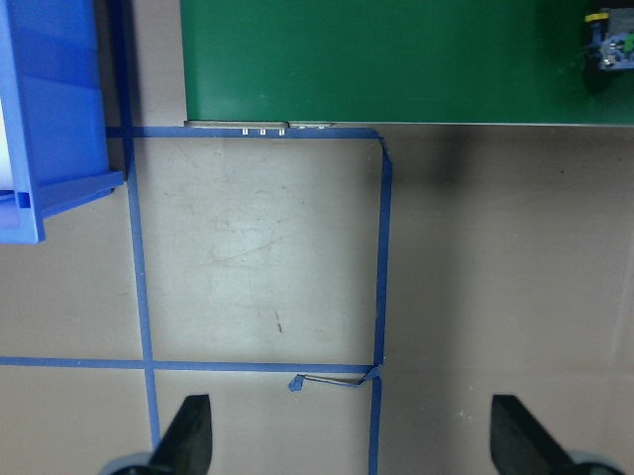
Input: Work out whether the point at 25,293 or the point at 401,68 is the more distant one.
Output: point at 25,293
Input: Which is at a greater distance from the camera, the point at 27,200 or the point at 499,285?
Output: point at 499,285
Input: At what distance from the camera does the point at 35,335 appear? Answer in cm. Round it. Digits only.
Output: 48
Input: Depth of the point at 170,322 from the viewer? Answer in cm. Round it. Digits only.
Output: 47
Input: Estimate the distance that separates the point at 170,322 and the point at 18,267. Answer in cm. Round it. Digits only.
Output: 16
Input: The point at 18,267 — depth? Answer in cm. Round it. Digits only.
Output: 46
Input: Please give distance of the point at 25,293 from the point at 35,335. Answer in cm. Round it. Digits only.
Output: 5
